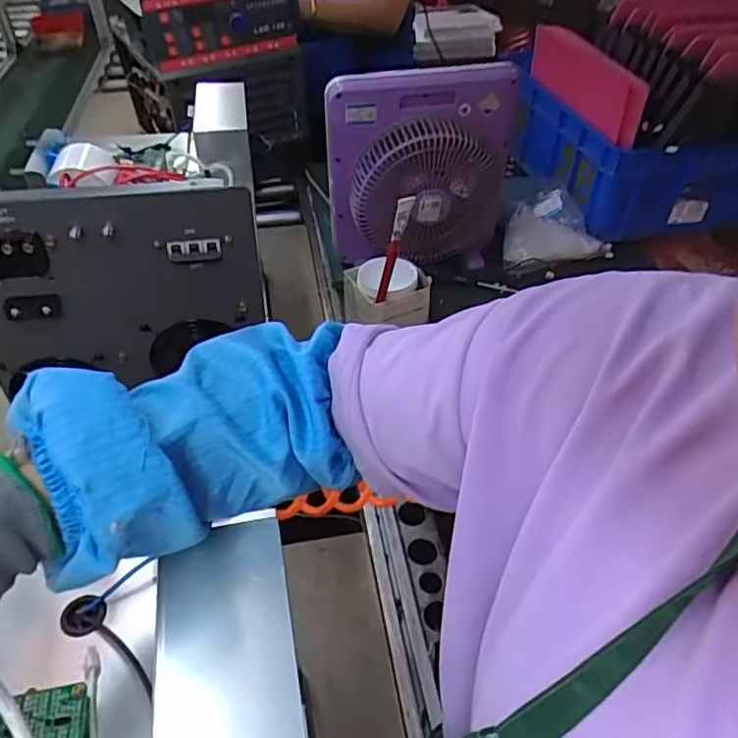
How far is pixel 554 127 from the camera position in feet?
4.425

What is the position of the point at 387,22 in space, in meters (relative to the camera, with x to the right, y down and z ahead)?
(0.044, -0.845, 1.502)

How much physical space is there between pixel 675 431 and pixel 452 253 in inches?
36.56

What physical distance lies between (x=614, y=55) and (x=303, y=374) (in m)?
1.155

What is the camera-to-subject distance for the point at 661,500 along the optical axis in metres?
0.224

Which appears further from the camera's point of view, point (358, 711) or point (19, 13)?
point (19, 13)

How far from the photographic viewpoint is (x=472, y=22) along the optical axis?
6.095 ft

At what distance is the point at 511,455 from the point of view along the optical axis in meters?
0.285

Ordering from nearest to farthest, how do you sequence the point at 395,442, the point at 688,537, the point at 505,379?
the point at 688,537 → the point at 505,379 → the point at 395,442

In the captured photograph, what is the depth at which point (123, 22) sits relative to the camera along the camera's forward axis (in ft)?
3.912

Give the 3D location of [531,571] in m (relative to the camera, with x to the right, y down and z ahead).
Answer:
(0.070, 0.088, 0.267)

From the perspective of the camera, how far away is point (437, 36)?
170.5 cm

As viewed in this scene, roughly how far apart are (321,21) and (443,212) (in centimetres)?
53.6

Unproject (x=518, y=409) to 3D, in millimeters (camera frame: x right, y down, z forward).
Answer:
(68, 19, 281)

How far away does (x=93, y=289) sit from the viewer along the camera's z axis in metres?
0.625

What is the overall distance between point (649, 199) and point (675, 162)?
7.7 centimetres

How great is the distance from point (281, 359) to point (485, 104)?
2.594ft

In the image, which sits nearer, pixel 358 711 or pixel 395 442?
pixel 395 442

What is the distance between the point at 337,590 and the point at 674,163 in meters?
0.969

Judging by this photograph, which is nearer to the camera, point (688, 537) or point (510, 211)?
point (688, 537)

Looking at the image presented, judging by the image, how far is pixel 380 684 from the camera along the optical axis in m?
0.672

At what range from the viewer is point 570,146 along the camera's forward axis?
1265mm

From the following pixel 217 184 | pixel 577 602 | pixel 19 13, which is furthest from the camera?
pixel 19 13
